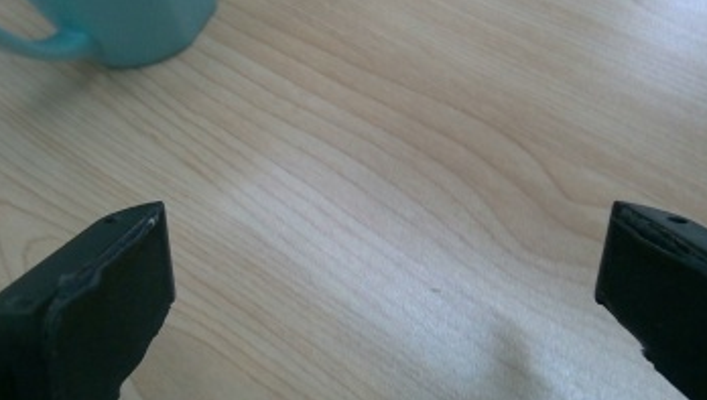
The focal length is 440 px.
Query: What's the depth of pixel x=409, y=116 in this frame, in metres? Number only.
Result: 0.171
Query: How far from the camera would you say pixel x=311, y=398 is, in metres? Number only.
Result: 0.127
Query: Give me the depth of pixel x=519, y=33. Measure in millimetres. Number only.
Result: 188
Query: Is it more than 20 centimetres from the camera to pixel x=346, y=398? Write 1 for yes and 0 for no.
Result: 0
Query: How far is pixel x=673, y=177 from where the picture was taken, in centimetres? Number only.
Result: 15.2
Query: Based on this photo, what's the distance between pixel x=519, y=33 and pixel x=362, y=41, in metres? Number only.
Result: 0.067
